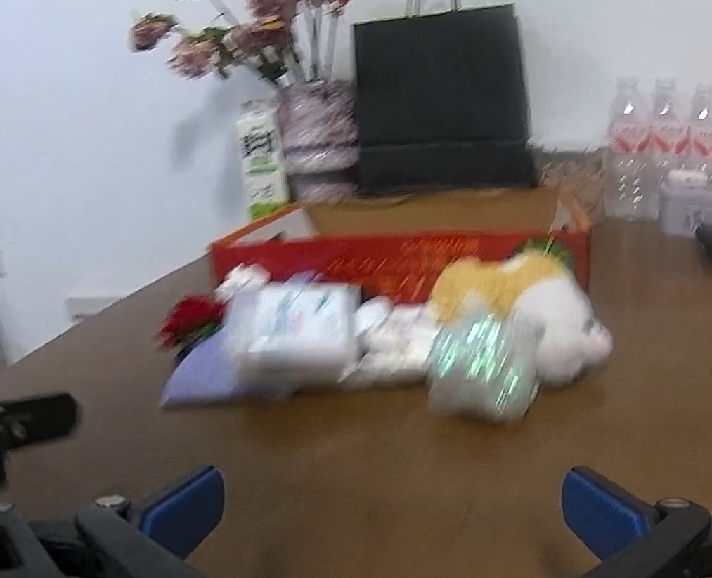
Q: Check whether the distance from the camera to the glittery star at <483, 373> exceeds 100 mm.
A: yes
Q: Estimate how far from the lens the point at <173, 125> is.
A: ~1043 mm
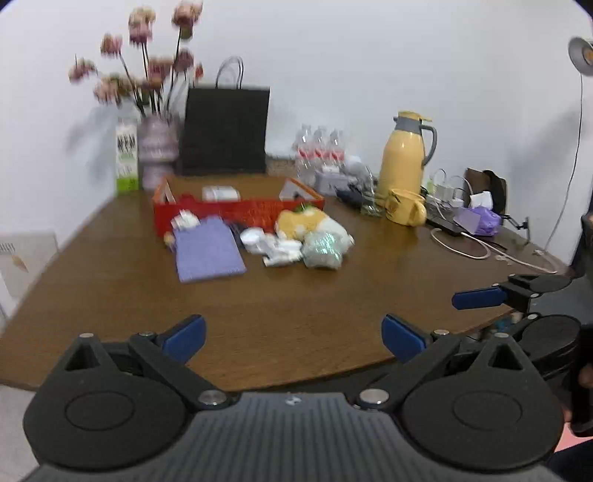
Q: Check whether the distance from the camera to the point at <332, 170> exceeds 510 mm.
A: yes
Q: Estimate how far from the lens the point at <327, 325> is.
A: ~317 mm
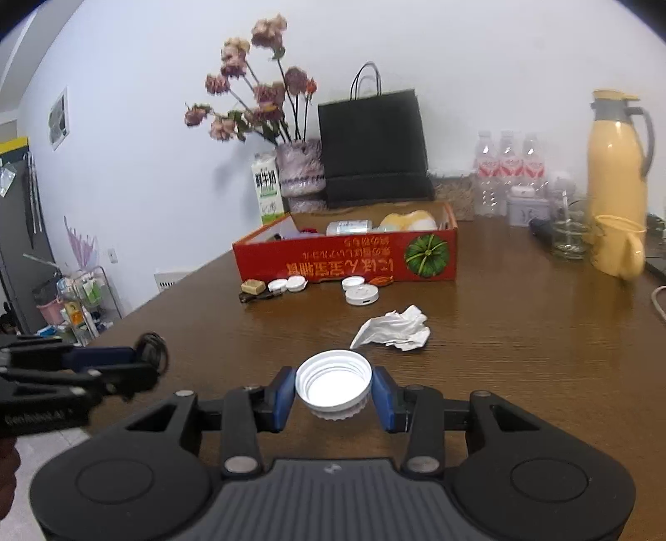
Q: Check whether the distance from the camera to the white screw lid at <333, 384> exceeds 300 mm.
A: no
Q: Estimate how far from the lens the crumpled white tissue at <396, 330> is.
A: ~271 mm
